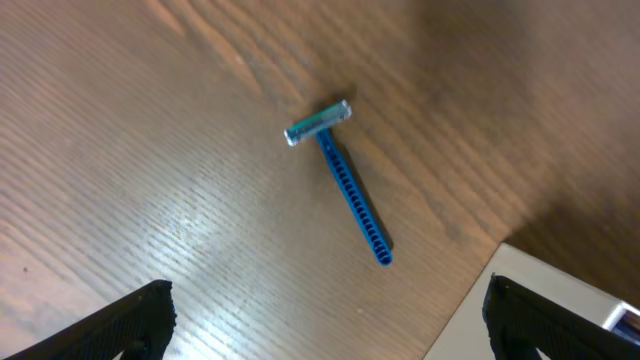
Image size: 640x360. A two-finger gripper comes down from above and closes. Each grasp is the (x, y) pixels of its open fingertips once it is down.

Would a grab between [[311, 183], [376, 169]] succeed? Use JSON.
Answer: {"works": true}

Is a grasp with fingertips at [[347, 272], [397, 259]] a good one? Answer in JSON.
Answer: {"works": false, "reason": "off_balance"}

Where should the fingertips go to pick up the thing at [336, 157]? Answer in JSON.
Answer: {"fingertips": [[324, 199], [374, 182]]}

